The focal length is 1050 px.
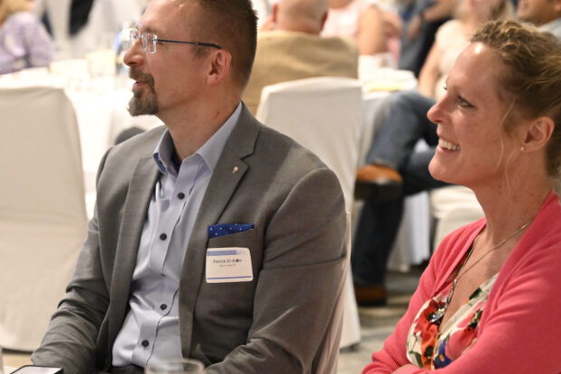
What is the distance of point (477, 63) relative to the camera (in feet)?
5.48

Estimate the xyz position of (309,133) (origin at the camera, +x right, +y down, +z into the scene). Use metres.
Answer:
(0.11, -0.19, 3.83)

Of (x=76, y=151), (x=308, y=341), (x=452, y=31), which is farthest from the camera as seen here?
(x=452, y=31)

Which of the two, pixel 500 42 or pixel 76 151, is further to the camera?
pixel 76 151

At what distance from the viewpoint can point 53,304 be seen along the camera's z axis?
387 centimetres

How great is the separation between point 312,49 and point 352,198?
2.21 ft

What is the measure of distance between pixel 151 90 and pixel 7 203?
1838 millimetres

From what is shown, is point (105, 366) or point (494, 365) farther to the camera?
point (105, 366)

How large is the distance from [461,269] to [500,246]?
0.33 feet

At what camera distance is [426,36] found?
672 cm

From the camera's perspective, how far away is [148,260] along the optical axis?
212 cm

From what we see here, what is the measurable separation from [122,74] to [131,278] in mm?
2963

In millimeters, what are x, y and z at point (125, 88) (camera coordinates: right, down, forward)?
(-715, -455, 4855)

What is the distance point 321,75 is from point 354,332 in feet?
3.57

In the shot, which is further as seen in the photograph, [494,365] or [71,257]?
[71,257]

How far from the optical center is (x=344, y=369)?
386 centimetres

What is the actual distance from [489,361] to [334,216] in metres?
0.56

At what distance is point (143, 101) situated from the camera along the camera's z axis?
2.15 meters

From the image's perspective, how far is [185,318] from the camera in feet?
6.61

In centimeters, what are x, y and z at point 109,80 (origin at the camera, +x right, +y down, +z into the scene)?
(-80, -50, 494)

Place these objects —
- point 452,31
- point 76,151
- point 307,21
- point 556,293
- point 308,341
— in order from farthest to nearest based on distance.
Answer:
point 452,31 → point 307,21 → point 76,151 → point 308,341 → point 556,293

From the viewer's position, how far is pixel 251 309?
201cm

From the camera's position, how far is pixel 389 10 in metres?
7.82
